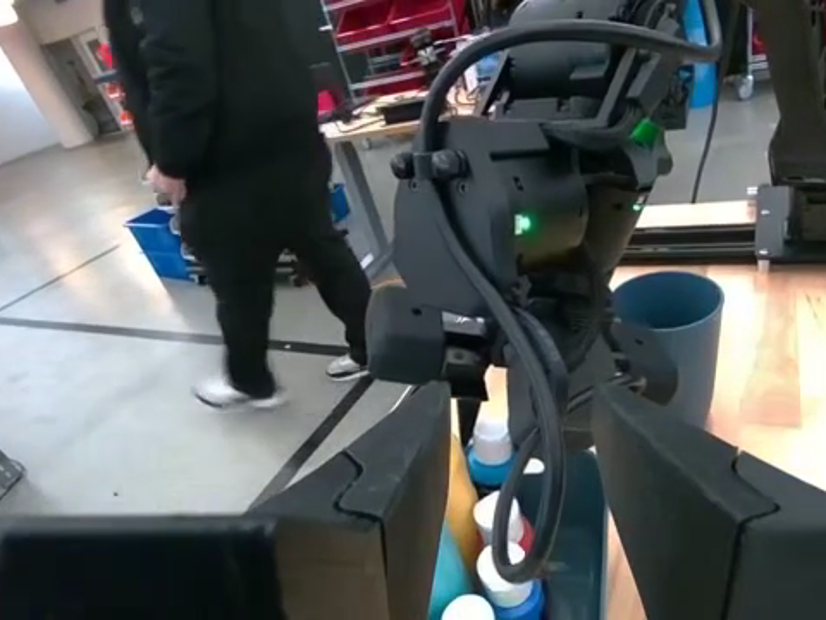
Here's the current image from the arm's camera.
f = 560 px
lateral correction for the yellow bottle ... left
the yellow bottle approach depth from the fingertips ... 17.0 cm
